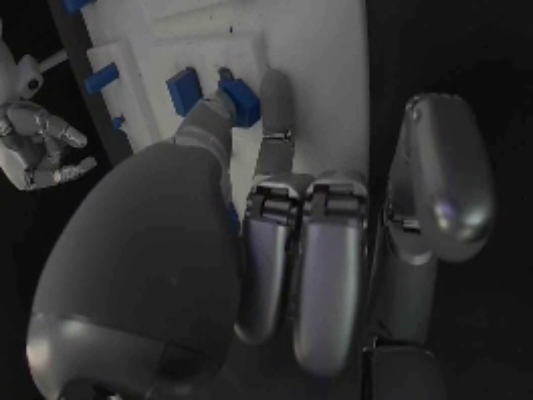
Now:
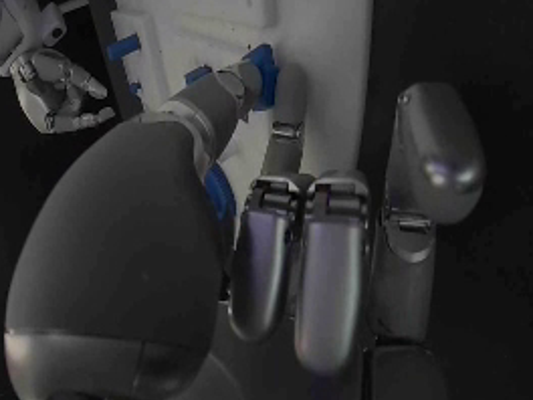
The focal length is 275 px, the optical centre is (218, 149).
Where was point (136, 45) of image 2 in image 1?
[114, 74]
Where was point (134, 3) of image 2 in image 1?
[108, 32]
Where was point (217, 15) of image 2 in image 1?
[192, 5]
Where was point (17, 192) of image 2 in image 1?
[13, 258]
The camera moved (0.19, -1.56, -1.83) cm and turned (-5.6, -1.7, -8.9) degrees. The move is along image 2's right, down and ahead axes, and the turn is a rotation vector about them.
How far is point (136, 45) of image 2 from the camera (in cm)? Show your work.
In image 1: (114, 74)
Lens distortion: too large to triangulate
Depth by eye ~ 30.1 cm
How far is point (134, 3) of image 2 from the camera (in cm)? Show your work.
In image 1: (108, 32)
Lens distortion: too large to triangulate
Depth by eye ~ 31.0 cm
